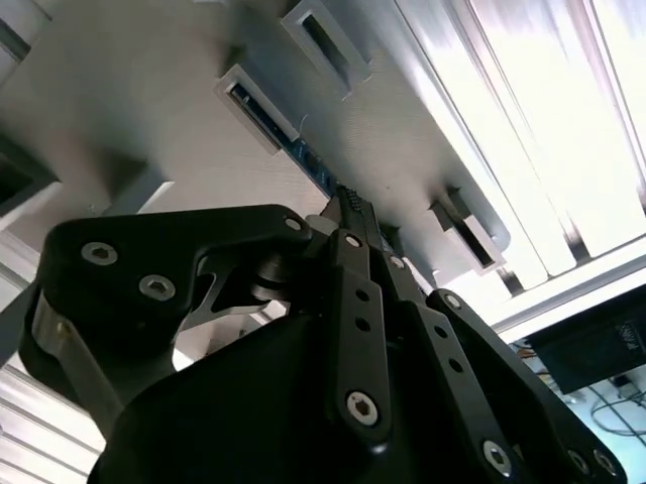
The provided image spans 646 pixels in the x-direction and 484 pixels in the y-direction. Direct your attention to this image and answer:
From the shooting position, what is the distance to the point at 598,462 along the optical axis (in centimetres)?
8.0

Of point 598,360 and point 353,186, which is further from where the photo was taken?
point 598,360

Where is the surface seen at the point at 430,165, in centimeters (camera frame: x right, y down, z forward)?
(5.2, -3.5, 19.0)

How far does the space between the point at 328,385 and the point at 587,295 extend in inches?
9.16

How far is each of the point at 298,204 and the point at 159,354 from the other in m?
0.132

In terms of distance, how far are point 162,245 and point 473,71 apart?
149mm

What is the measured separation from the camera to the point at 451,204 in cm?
19.3

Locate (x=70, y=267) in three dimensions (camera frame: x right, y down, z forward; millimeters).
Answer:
(-45, 5, 71)

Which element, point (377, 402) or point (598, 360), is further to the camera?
point (598, 360)

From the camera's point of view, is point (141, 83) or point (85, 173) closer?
point (141, 83)

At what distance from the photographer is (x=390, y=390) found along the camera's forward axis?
7.3 cm

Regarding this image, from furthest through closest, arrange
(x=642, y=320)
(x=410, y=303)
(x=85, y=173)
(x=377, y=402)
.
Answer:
(x=642, y=320) → (x=85, y=173) → (x=410, y=303) → (x=377, y=402)

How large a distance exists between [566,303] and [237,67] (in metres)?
0.227

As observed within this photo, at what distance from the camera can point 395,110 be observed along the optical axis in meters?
0.176

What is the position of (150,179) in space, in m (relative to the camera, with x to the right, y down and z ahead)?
(-0.081, -0.028, 0.189)

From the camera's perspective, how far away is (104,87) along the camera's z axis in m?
0.172

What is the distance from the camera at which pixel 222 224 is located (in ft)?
0.335

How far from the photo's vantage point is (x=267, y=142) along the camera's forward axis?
159 mm

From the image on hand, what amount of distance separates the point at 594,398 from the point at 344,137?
171.3 cm

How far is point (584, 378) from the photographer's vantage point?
965 millimetres

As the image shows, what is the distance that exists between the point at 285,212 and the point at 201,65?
89mm

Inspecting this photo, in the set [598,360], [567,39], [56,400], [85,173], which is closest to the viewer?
[567,39]

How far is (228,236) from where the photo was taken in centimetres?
9.9
